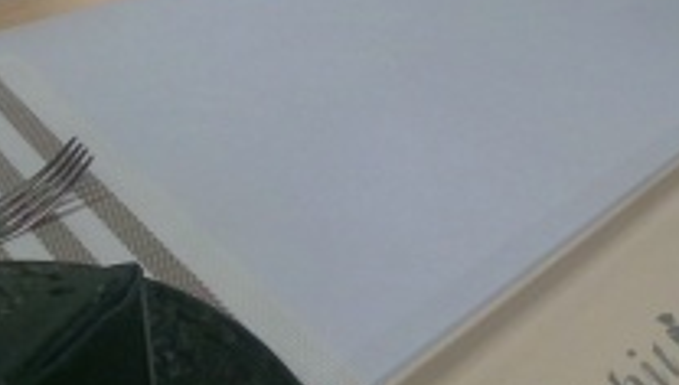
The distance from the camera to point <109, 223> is 28.3cm.
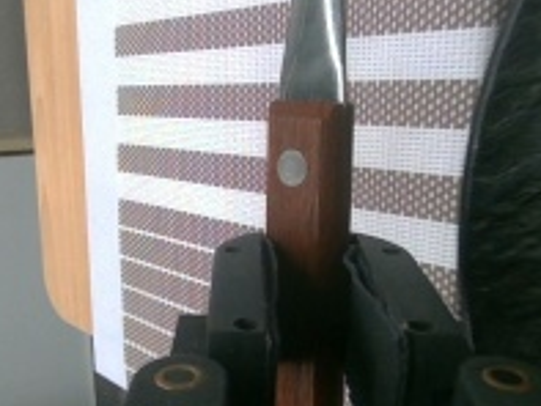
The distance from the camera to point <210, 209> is 20.9cm.
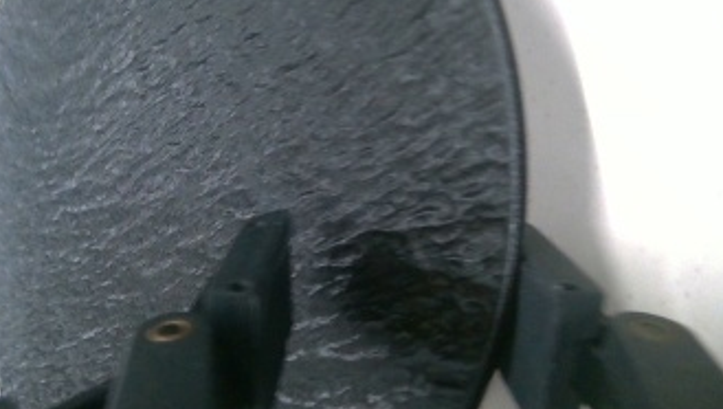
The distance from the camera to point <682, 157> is 9.5cm.
